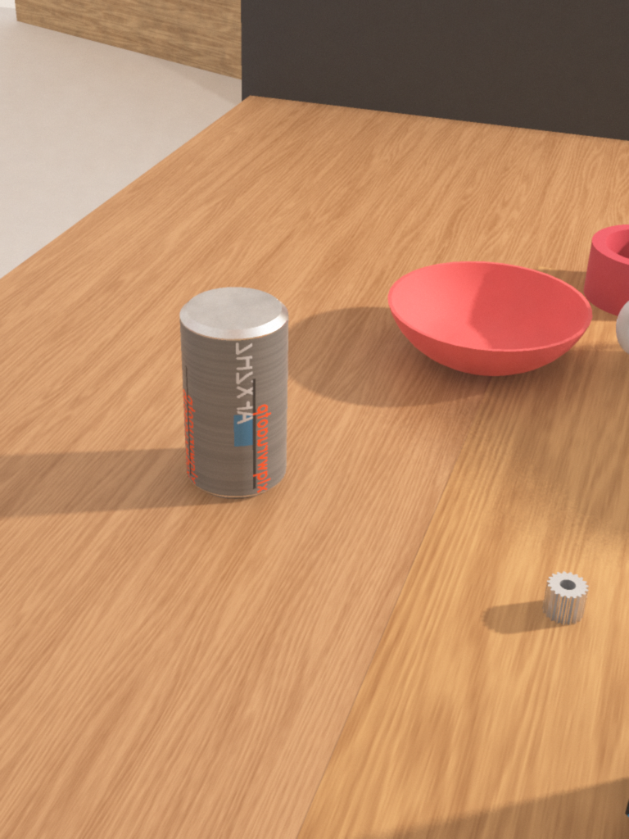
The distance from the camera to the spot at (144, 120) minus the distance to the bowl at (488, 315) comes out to 3.21 m.
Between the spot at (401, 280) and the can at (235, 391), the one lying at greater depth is the spot at (401, 280).
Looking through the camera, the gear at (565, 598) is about 0.61 m away.
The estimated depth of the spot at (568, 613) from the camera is 0.62 m.
